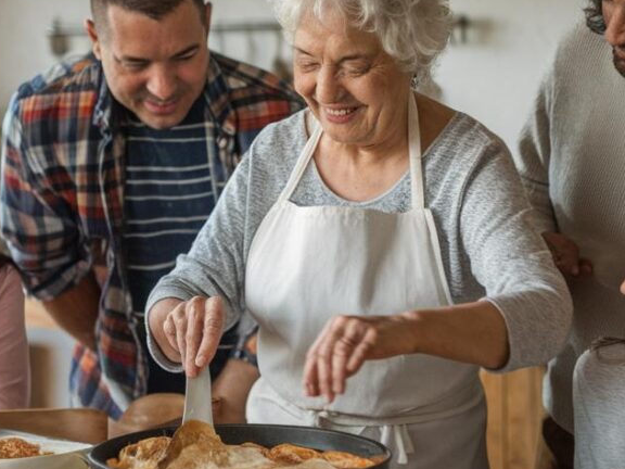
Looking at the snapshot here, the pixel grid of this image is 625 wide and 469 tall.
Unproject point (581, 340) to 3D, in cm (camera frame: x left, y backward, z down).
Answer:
(-48, -243, 19)

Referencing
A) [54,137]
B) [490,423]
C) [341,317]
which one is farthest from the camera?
[490,423]

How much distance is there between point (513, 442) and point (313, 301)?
2.04 metres

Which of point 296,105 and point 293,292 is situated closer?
point 293,292

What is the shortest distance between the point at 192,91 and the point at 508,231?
0.91m

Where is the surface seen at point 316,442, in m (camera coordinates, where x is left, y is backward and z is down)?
(-0.01, -1.94, 0.30)

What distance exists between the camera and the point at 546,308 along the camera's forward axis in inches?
76.3

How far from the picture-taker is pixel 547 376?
2.54 metres

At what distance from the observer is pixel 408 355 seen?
6.83ft

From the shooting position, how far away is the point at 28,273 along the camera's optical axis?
3012mm

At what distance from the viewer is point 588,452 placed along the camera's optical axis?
2194mm

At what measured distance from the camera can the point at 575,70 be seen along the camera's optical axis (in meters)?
2.40

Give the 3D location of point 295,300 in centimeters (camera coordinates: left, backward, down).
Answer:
(3, -218, 11)

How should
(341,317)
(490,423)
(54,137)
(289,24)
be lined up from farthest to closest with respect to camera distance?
(490,423), (54,137), (289,24), (341,317)

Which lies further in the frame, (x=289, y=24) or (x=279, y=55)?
(x=279, y=55)

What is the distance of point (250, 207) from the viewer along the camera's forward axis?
2.28 meters

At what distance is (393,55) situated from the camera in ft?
6.83

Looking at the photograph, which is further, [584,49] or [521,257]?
[584,49]

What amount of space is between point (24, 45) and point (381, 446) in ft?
11.7

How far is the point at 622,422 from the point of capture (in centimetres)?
214

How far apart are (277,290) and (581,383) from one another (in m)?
0.52

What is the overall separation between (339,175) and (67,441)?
0.62m

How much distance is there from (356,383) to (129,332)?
3.12ft
